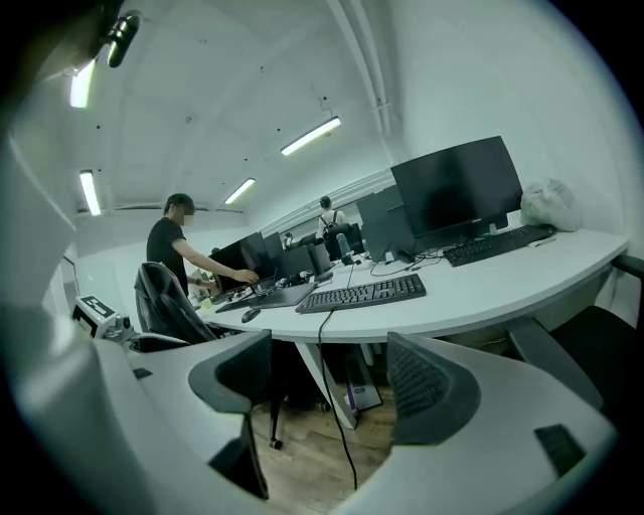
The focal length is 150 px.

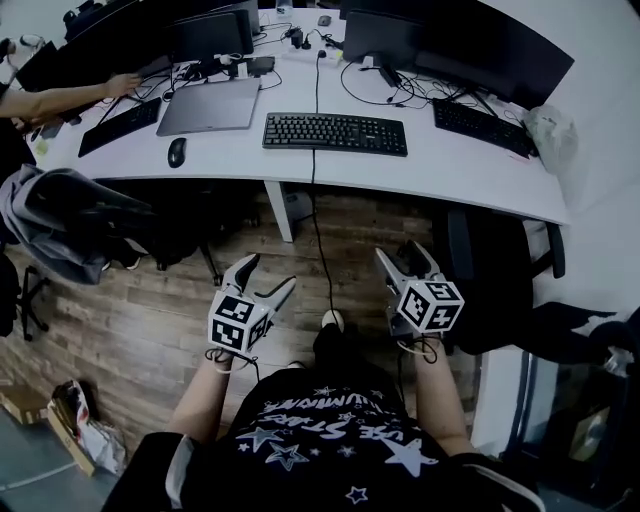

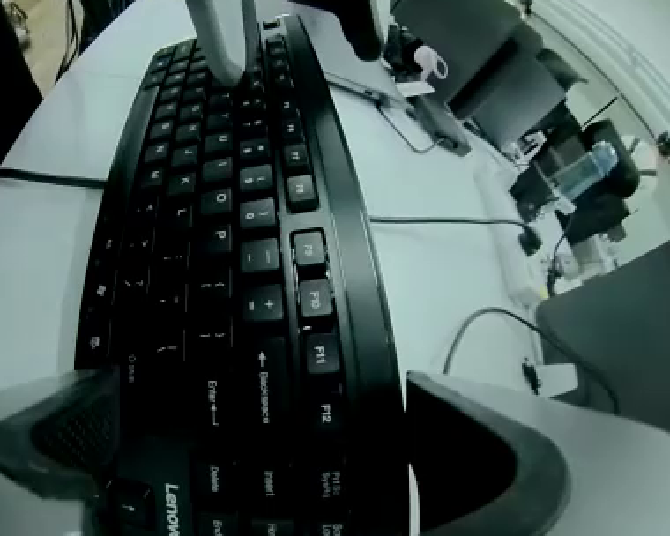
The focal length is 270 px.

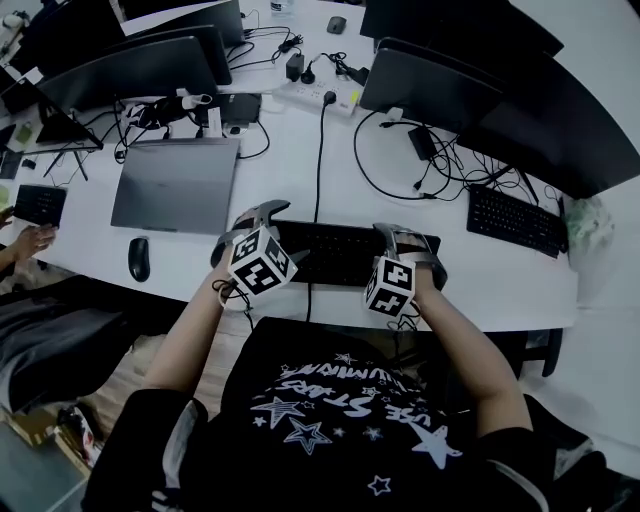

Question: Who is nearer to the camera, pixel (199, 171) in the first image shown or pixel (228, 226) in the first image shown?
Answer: pixel (199, 171) in the first image shown

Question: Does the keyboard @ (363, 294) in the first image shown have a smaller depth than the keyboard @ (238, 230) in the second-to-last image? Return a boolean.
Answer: false

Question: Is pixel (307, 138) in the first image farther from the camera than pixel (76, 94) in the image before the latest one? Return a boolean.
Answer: true

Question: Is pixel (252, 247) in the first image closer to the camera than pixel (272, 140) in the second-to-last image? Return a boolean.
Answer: false

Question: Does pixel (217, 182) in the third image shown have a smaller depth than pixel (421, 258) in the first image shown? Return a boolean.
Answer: true

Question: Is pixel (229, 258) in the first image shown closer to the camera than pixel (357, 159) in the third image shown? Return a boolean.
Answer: false

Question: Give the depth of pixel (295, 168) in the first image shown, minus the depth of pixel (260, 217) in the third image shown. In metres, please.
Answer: 3.45

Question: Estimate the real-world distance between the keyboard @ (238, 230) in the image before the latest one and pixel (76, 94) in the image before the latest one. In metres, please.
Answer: 0.21

